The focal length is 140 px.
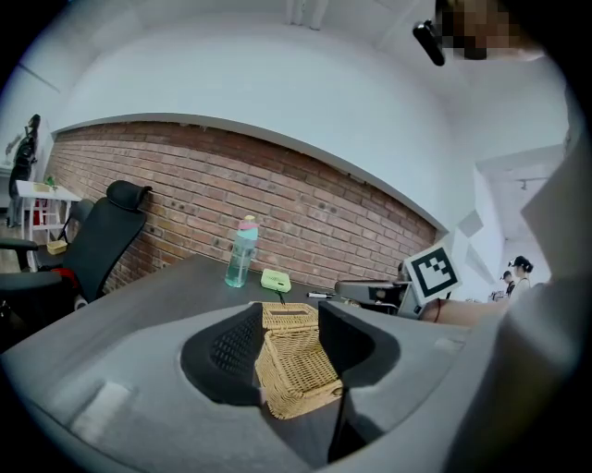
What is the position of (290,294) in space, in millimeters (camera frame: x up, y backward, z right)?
(-263, -589, -13)

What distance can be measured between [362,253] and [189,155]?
1172 mm

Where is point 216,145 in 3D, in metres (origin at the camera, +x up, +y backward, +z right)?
(0.491, -0.629, -0.420)

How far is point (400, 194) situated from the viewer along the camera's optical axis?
2.287 feet

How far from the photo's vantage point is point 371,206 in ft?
2.631

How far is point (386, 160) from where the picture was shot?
2.134 ft

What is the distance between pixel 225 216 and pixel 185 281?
37.9 centimetres

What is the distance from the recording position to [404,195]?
69.0 cm

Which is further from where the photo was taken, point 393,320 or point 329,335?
point 329,335

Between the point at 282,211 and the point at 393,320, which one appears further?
the point at 282,211

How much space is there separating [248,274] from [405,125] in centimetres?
139.1

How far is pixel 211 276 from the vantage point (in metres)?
0.497

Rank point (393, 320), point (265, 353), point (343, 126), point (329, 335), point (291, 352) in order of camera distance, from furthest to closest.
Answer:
point (343, 126), point (291, 352), point (265, 353), point (329, 335), point (393, 320)

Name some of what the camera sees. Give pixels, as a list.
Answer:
- box (298, 369)

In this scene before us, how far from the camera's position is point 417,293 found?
133 millimetres

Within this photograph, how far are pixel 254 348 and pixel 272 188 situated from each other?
0.698 metres

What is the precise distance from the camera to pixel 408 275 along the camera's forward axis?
159mm

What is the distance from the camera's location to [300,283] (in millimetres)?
754
